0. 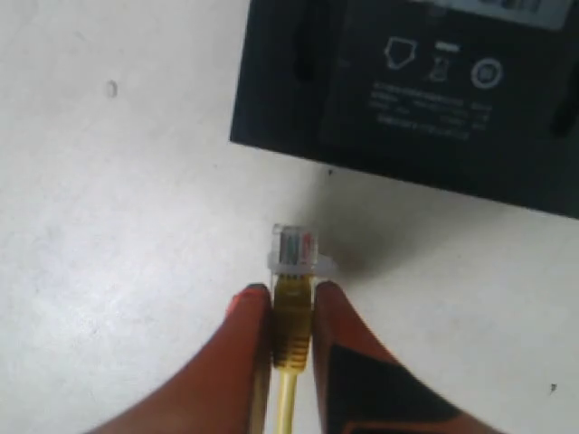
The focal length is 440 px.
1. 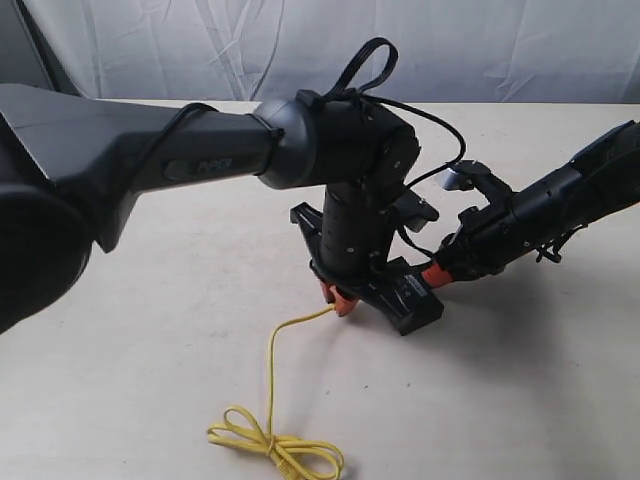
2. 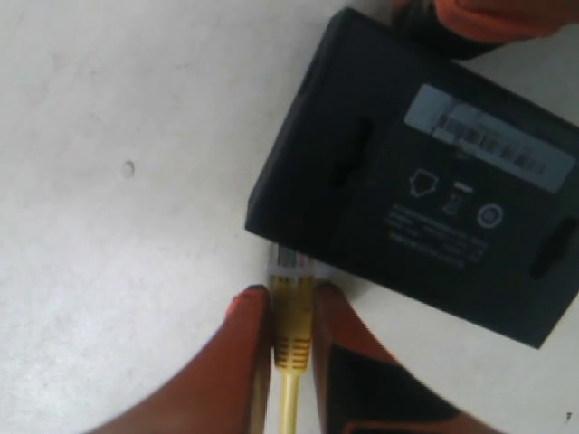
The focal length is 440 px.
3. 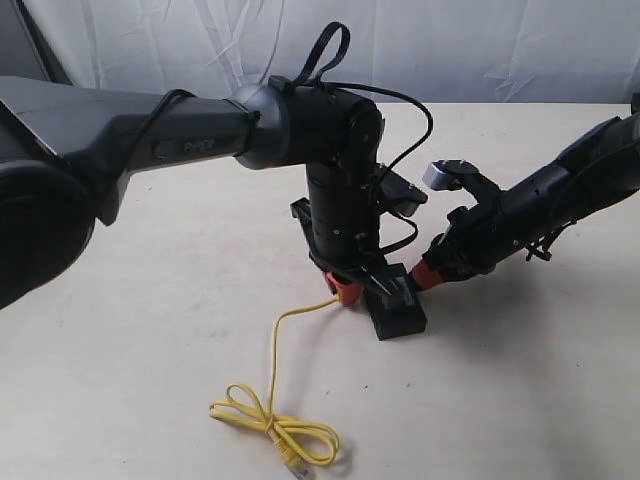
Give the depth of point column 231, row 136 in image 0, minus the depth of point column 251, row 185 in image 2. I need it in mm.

-21mm

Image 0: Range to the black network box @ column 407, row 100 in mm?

94mm

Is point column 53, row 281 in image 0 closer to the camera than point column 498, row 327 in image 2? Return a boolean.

False

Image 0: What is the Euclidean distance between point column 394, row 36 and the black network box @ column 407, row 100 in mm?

13mm

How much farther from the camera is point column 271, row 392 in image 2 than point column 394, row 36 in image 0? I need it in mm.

47mm

